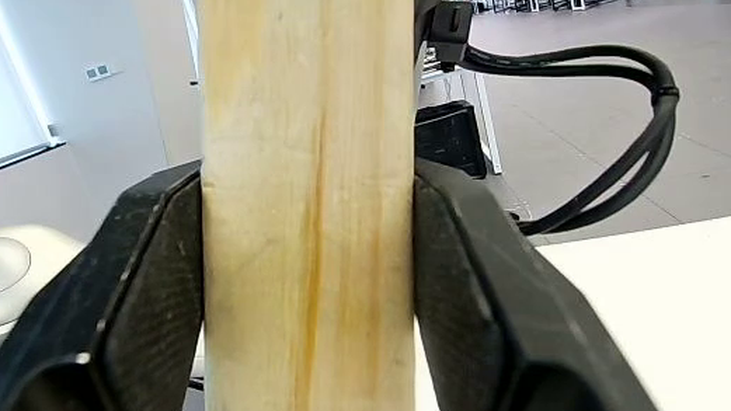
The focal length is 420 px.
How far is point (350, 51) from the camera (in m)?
0.077
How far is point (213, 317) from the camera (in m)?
0.083
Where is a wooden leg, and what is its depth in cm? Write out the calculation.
Pixel: (306, 13)
Endpoints: (204, 118), (413, 117)
Apparent size = √((413 − 204)² + (118 − 117)²) = 209 px
Actual size ≈ 4.0 cm
Distance from the camera = focal length × actual size / apparent size = 420 × 4.0 / 209 = 8.0 cm
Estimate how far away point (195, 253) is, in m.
0.080
